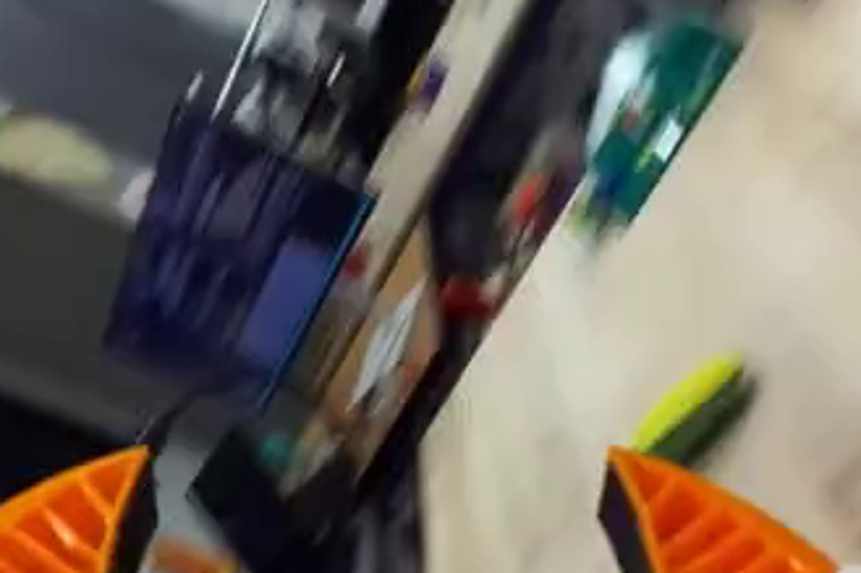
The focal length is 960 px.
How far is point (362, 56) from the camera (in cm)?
263.7
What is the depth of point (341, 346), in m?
2.050
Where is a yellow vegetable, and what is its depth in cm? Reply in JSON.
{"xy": [689, 401], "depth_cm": 52.7}
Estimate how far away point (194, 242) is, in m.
1.609
